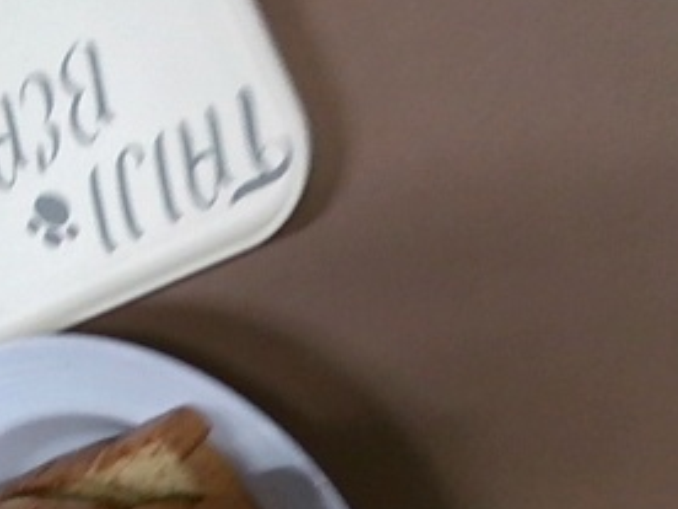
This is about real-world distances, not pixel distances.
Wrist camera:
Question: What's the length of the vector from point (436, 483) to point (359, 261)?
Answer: They're about 8.0 centimeters apart.

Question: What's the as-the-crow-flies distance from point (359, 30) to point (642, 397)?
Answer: It comes to 14.2 centimeters.

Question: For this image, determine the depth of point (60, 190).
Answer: Estimated at 33.9 centimeters.

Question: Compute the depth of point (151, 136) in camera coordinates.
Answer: That's 32.3 centimeters.

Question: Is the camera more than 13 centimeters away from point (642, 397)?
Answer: Yep

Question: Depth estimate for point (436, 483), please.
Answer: Approximately 32.0 centimeters.

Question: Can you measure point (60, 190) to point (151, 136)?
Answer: Around 4.3 centimeters, point to point.

